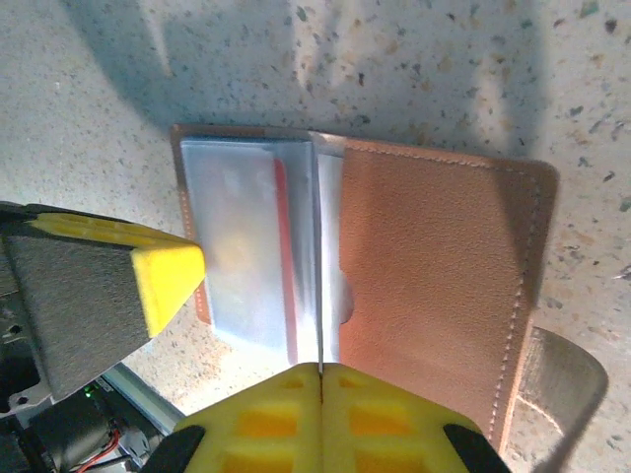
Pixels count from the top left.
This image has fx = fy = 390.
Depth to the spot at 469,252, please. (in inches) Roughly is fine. 4
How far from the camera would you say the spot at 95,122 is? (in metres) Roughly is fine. 0.23
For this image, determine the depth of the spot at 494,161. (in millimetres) 99
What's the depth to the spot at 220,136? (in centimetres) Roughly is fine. 16
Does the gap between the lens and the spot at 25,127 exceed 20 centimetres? Yep
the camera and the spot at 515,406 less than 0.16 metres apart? Yep
